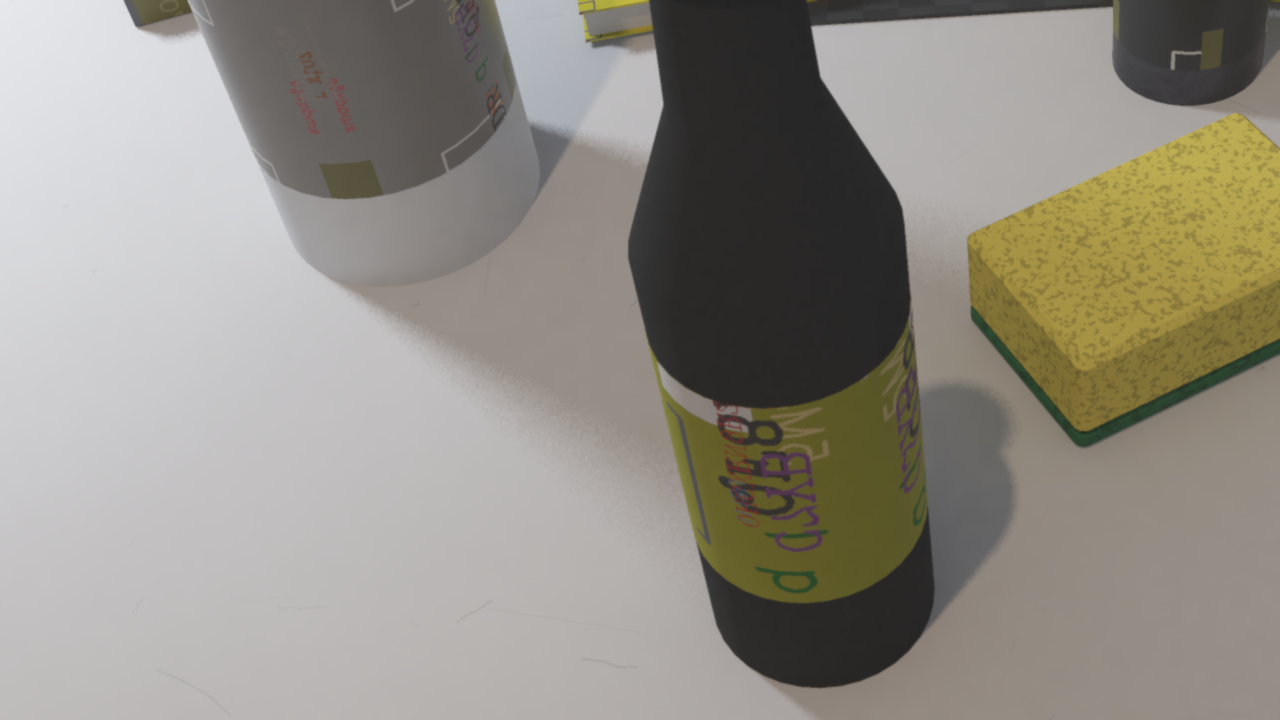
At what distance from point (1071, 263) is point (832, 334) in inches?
6.15

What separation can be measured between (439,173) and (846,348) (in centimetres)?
22.1

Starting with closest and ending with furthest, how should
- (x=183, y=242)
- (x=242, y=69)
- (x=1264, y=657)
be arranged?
(x=1264, y=657) < (x=242, y=69) < (x=183, y=242)

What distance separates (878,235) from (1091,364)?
0.134 m

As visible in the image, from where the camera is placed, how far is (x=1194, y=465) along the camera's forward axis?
52.2cm

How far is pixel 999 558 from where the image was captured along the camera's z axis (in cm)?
51.2

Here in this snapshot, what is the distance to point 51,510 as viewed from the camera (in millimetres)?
578

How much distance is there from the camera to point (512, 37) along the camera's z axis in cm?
69.1

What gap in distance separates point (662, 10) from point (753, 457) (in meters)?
0.113

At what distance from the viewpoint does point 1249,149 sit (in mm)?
546

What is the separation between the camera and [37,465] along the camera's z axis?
59.1 centimetres

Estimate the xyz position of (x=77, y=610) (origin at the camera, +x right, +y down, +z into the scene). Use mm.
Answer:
(-162, 72, 551)

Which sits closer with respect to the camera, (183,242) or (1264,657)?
(1264,657)

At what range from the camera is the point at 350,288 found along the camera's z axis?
0.620 metres

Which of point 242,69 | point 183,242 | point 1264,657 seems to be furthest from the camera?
point 183,242

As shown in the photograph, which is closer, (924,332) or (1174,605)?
(1174,605)

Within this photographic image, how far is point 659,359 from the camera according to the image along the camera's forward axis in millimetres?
421

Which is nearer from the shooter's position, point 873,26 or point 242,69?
point 242,69

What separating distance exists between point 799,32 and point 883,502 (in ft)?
0.428

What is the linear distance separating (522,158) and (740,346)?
240 millimetres

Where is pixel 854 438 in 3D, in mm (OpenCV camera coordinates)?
(47, 17, 423)

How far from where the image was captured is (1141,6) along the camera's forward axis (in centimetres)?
59.3

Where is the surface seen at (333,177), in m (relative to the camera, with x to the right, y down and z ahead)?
(-0.093, -0.056, 0.582)
